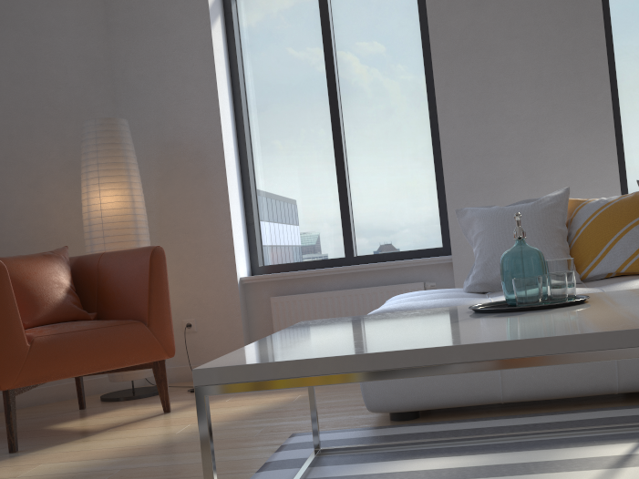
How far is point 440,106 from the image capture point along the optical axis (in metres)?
4.75

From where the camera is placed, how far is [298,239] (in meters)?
5.35

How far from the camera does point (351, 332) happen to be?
196 centimetres

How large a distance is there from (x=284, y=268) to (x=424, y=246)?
2.99 feet

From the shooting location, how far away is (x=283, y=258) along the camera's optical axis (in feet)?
17.6

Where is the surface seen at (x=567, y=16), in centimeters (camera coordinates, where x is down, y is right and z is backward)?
(-129, 143, -463)

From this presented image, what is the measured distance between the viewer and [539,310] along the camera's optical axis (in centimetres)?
203

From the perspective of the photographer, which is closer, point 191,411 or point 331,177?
point 191,411

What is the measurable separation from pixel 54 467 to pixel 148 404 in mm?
1275

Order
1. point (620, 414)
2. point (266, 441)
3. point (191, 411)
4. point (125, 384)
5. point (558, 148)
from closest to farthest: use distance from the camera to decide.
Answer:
point (620, 414) → point (266, 441) → point (191, 411) → point (558, 148) → point (125, 384)

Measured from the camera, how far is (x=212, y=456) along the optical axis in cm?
154

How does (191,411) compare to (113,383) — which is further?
(113,383)

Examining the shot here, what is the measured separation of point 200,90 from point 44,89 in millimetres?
892

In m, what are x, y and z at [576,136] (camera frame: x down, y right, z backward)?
(-0.60, 1.48, -4.61)

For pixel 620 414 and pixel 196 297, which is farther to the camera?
pixel 196 297

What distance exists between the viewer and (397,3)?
526 centimetres

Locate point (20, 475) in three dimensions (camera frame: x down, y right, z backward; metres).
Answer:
(0.82, -1.03, -2.85)

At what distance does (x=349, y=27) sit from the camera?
17.4 feet

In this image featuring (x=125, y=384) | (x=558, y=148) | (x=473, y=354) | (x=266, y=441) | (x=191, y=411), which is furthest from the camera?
(x=125, y=384)

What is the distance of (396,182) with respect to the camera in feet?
17.2

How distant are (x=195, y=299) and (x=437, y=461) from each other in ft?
9.47

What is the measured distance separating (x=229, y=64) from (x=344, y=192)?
3.68ft

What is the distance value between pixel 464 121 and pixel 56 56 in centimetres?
243
